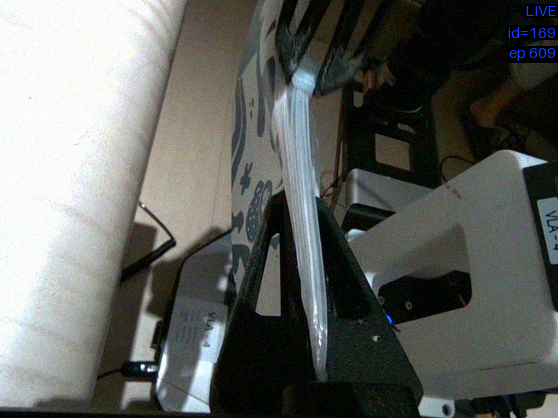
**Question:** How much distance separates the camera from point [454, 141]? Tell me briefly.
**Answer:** Depth: 155.0cm.

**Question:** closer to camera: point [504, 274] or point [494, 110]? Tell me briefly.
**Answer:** Point [504, 274].

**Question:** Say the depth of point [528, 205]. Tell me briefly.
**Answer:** Point [528, 205] sits about 24.4cm away.

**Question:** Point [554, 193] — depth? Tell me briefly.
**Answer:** It's about 23.4cm away.

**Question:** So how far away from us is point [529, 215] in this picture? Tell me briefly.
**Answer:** 24.2cm from the camera.

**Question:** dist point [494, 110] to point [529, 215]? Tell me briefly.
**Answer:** Around 155.0cm.

